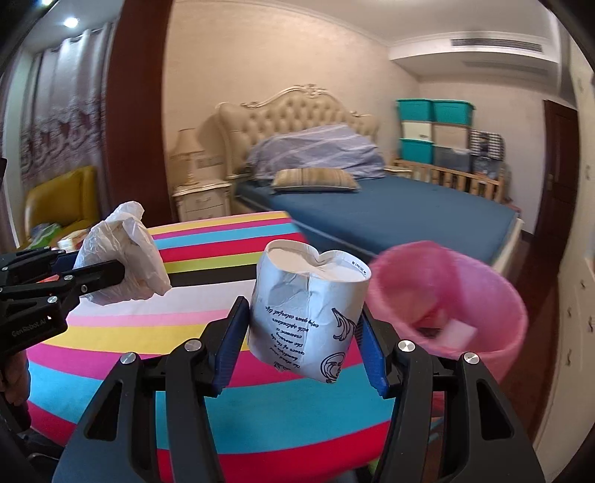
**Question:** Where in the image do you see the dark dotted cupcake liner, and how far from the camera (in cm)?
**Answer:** Not in frame

**Question:** Point to a nightstand, then give the depth in cm.
**Answer:** [201, 201], 163.6 cm

**Question:** Where in the image do you see a dented white paper cup, and how far from the camera (in cm)?
**Answer:** [307, 312], 9.0 cm

